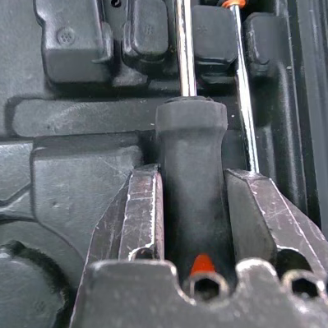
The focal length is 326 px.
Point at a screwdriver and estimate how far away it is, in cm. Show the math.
Position in the image: (192, 149)
Opposite edges: (156, 128), (227, 125)
Apparent span = √((227 − 156)² + (128 − 125)²) = 71 px
Physical span ≈ 2.0 cm
Depth = focal length × physical span / apparent span = 326 × 2.0 / 71 = 9.2 cm
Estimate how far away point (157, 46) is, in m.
0.111
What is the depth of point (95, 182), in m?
0.104
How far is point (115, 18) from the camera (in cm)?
11.7
